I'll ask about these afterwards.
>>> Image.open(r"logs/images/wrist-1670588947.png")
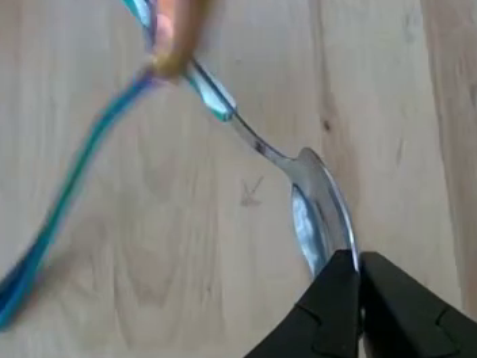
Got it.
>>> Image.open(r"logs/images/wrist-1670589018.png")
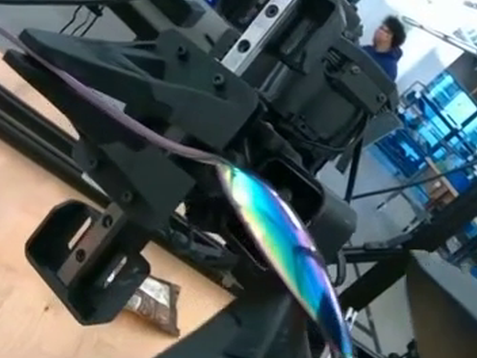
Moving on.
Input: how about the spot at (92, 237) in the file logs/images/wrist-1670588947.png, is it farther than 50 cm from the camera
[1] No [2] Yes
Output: [1]
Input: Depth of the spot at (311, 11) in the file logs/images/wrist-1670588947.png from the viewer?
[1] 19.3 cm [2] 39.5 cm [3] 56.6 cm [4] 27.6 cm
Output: [1]
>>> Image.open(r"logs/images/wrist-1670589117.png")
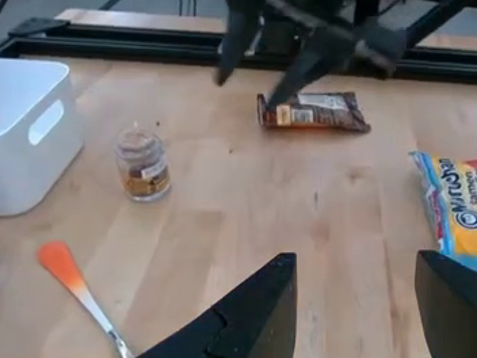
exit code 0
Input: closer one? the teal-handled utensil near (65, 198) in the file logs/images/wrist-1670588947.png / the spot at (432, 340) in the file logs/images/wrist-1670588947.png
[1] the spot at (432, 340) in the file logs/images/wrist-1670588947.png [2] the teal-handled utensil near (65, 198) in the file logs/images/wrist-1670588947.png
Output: [1]
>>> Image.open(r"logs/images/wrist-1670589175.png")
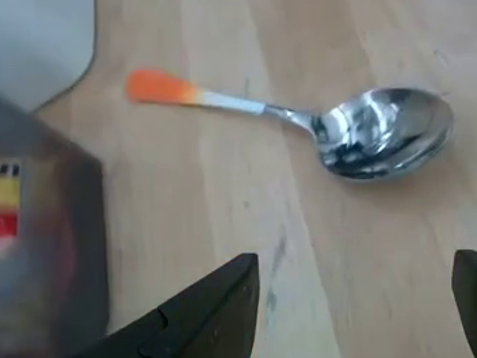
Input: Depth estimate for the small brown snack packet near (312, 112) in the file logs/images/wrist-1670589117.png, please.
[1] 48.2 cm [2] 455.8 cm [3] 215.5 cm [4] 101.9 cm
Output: [1]
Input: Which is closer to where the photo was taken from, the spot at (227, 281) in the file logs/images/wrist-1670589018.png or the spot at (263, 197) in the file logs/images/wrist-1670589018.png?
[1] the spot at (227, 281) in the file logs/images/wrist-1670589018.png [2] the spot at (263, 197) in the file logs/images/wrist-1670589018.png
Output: [2]
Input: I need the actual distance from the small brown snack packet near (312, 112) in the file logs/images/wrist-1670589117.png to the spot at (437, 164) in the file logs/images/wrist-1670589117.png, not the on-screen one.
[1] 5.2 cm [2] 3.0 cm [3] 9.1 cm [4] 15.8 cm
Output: [4]
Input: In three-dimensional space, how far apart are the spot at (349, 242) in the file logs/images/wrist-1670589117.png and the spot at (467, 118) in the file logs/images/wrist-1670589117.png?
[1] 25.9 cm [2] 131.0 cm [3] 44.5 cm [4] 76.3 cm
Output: [1]
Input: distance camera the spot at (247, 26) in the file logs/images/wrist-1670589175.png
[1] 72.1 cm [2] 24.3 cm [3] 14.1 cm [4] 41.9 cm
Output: [2]
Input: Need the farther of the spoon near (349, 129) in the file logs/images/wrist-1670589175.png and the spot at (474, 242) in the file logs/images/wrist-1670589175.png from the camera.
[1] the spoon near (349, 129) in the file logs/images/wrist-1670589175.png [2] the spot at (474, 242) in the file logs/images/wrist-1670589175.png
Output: [1]
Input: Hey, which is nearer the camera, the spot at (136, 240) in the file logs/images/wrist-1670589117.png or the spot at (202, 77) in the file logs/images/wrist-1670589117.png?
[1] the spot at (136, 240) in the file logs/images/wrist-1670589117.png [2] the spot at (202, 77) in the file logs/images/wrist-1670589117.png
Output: [1]
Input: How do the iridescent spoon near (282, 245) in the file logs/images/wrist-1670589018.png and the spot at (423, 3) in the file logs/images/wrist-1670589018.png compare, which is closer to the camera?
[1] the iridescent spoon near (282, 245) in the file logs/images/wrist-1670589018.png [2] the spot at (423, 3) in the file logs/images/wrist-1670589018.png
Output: [1]
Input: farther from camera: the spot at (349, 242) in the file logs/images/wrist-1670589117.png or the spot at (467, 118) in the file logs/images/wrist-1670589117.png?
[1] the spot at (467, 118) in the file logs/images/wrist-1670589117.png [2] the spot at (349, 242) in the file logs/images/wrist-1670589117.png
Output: [1]
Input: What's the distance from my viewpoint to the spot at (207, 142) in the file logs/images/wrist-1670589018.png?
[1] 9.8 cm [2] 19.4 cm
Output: [2]
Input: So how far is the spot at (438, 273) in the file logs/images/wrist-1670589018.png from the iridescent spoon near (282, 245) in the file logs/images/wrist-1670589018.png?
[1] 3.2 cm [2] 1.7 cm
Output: [1]
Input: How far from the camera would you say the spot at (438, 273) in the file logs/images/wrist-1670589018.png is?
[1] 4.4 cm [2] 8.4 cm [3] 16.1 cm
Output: [2]
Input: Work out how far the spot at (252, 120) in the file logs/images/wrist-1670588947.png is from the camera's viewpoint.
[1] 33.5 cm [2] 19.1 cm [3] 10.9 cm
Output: [2]
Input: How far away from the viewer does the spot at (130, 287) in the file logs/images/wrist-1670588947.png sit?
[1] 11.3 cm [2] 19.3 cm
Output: [2]
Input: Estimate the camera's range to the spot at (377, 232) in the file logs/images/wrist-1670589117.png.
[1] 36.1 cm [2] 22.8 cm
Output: [1]
